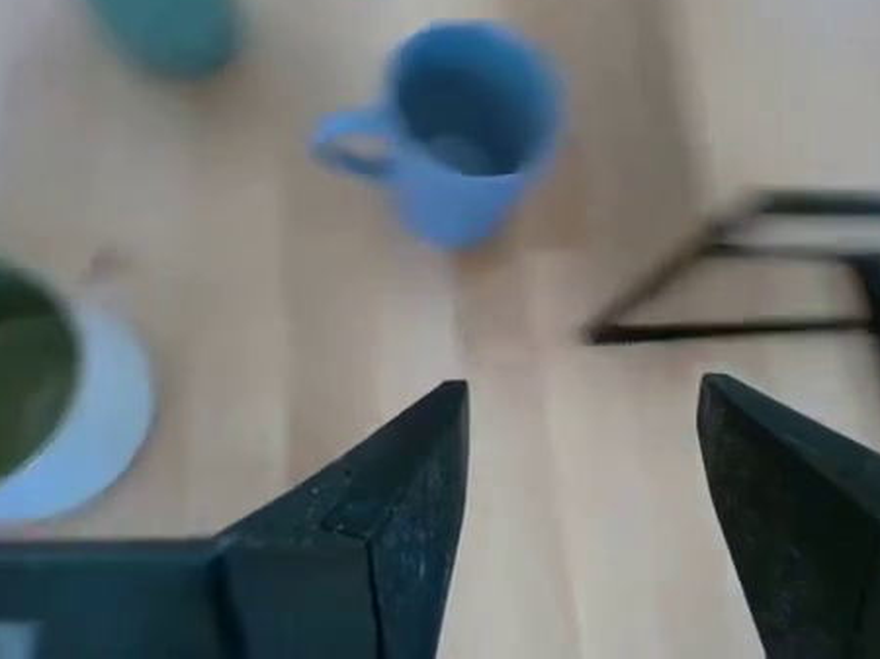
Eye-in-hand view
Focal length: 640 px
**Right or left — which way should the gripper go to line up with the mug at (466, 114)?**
left

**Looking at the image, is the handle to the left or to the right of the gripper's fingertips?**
left

